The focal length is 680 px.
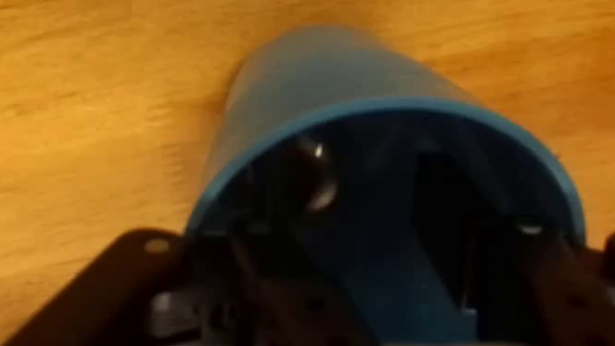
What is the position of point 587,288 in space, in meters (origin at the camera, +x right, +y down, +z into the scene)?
(0.041, 0.017, 0.107)

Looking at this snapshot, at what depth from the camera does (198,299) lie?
0.382ft

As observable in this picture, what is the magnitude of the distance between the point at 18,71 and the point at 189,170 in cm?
5.8

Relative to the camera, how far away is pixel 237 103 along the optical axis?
0.164 metres

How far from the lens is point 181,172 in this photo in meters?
0.207

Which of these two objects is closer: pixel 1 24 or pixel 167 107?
pixel 1 24

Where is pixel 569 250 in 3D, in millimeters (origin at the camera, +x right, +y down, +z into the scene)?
(45, 13, 125)

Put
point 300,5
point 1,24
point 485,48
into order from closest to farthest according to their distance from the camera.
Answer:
point 1,24, point 300,5, point 485,48

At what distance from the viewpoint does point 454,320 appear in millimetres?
168

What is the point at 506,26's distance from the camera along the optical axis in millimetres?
219

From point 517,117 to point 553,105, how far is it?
0.51 inches

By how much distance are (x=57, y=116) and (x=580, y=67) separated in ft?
0.549

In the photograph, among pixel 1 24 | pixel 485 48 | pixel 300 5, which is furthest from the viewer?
pixel 485 48

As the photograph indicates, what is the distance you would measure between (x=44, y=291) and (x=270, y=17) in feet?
0.363

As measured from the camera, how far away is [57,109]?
190 mm

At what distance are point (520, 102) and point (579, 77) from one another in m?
0.021

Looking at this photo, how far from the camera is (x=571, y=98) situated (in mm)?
235

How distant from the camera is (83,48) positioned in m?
0.186

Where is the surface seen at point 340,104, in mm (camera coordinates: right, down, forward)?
(6, -13, 124)

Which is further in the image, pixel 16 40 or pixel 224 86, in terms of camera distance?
pixel 224 86

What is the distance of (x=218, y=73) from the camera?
19.9cm

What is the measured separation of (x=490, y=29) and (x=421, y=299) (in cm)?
9.1

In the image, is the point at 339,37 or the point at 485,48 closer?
the point at 339,37
